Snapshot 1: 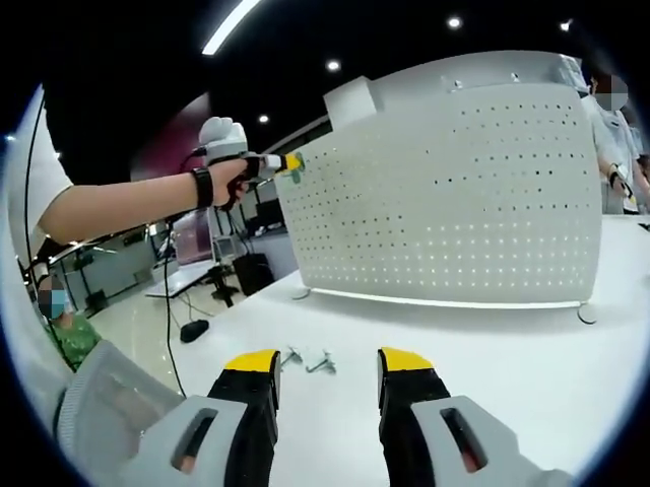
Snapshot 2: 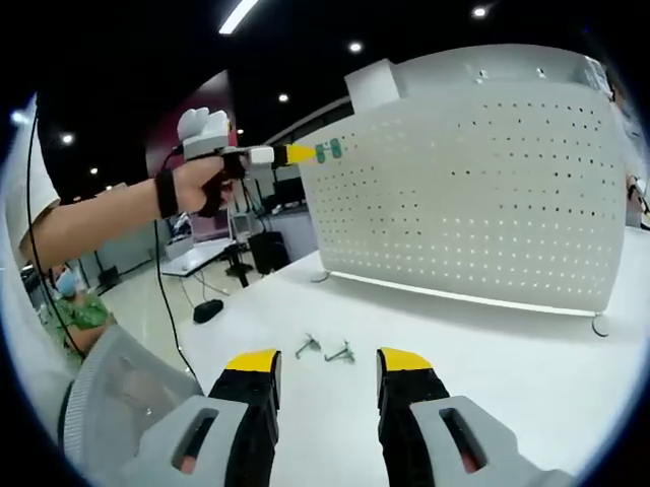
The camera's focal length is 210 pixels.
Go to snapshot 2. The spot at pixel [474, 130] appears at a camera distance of 23 cm.
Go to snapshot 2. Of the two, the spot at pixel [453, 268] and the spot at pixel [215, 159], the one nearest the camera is the spot at pixel [215, 159].
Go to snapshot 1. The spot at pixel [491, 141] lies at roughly 22 cm from the camera.
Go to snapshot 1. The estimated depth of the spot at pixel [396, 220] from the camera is 37 cm.
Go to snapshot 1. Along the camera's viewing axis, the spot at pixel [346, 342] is 35 cm out.
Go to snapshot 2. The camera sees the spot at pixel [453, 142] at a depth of 26 cm.
